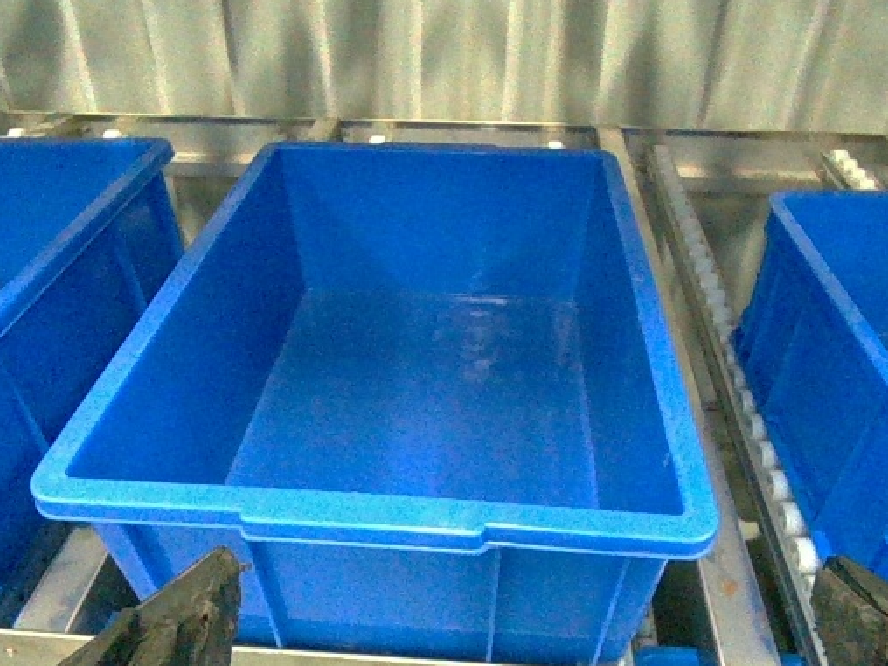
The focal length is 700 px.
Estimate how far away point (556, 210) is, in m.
0.745
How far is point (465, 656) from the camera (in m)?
0.444
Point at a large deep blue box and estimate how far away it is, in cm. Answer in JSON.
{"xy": [397, 387], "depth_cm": 67.7}
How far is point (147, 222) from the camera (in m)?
0.689
